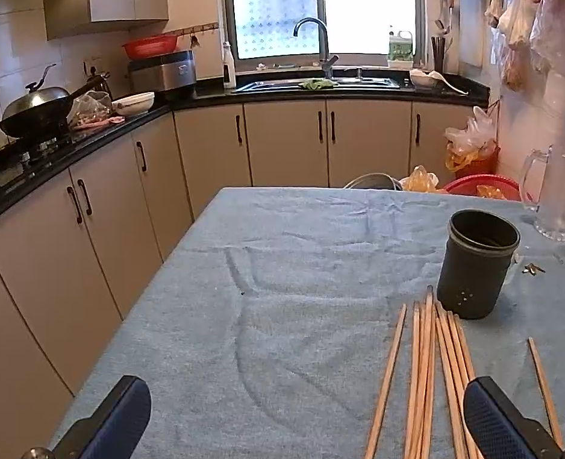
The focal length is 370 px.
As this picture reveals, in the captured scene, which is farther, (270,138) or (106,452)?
(270,138)

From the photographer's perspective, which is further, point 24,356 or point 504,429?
point 24,356

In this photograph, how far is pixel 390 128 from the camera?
59.18 inches

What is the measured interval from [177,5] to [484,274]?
2.247 meters

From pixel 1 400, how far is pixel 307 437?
0.929 m

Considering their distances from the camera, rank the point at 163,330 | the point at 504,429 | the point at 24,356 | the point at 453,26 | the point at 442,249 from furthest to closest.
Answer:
the point at 453,26 → the point at 24,356 → the point at 442,249 → the point at 163,330 → the point at 504,429

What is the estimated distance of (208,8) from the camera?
1.866m

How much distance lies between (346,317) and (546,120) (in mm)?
929

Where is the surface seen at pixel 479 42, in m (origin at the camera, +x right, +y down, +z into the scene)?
(0.848, -0.864, 1.326)

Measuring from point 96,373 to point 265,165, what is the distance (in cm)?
145.1

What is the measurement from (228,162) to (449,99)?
3.403 ft

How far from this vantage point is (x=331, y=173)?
5.460ft

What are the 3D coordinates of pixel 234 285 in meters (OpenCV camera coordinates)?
(-0.059, 0.069, 0.451)

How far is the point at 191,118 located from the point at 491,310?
1.569 m

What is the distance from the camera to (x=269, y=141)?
1645 mm

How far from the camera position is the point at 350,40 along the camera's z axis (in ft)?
6.333

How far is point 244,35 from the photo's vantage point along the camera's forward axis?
2.045m

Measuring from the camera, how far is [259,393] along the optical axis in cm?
30.7

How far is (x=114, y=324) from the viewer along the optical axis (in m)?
1.258

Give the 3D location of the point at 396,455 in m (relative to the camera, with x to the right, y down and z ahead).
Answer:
(0.088, 0.174, 0.239)

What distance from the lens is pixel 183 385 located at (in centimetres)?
31.8

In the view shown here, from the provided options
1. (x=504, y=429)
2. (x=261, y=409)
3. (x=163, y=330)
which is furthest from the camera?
(x=163, y=330)

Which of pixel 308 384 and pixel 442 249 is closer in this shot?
pixel 308 384
